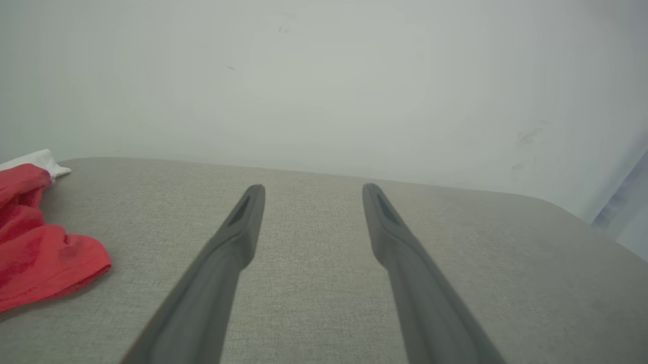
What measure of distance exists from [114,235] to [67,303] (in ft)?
0.27

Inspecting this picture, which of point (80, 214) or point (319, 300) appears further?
point (80, 214)

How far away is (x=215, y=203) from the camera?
337 millimetres

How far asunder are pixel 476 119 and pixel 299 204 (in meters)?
0.58

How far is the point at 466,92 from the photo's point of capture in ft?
2.07

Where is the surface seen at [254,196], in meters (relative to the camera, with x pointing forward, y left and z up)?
(0.095, 0.026, -0.009)

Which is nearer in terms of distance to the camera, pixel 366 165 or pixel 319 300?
pixel 319 300

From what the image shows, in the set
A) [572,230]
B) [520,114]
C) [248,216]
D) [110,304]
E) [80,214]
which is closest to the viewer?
[248,216]

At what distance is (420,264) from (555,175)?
1042mm

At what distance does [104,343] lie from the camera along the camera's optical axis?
0.567ft

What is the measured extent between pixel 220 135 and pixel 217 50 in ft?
0.61

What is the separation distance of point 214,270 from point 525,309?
34.3 cm

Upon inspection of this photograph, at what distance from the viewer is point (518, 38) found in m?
0.59

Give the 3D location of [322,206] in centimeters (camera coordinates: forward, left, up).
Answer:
(37.4, 0.1, -4.8)

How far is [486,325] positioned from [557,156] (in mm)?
812

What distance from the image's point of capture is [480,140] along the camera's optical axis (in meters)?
0.70

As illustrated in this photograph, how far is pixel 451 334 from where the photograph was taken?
2.00 inches

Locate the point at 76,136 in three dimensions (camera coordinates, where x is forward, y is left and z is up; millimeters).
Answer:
(549, 574, 88)

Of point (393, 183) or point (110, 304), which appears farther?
point (393, 183)

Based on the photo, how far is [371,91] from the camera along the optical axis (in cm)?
59.7

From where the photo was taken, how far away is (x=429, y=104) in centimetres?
63.1

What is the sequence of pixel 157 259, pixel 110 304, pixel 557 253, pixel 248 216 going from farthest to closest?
pixel 557 253
pixel 157 259
pixel 110 304
pixel 248 216

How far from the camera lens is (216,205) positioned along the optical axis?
336mm
